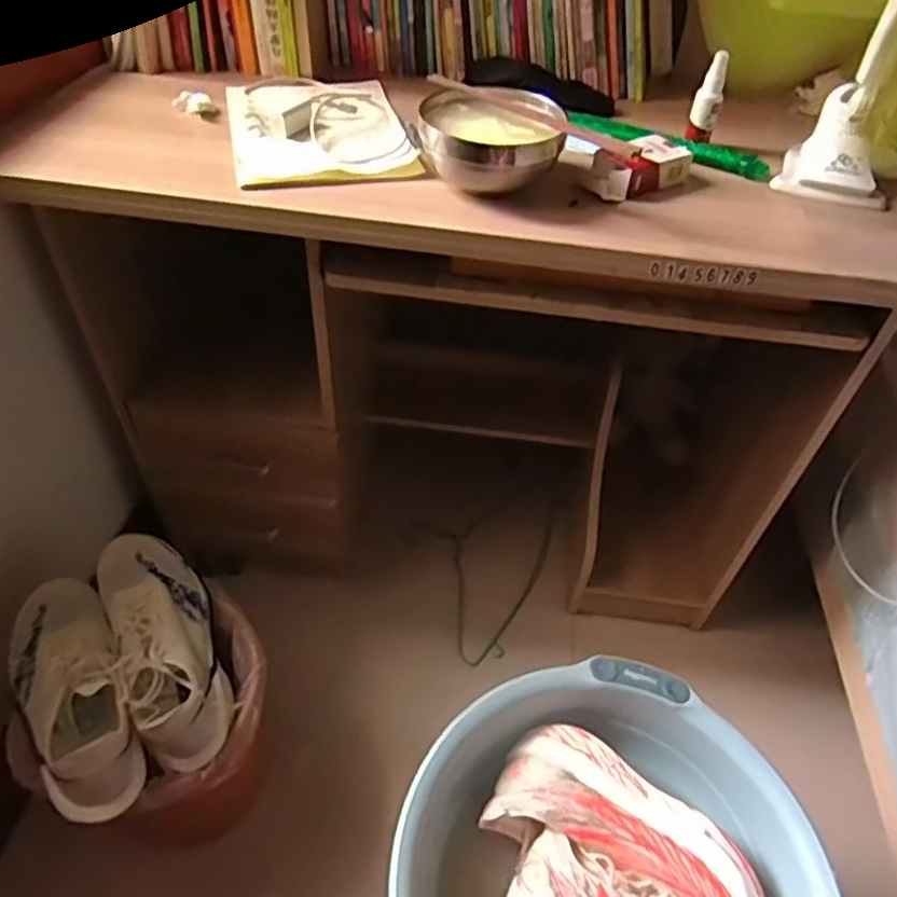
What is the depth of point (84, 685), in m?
0.681
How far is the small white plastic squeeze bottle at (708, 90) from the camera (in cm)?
76.4
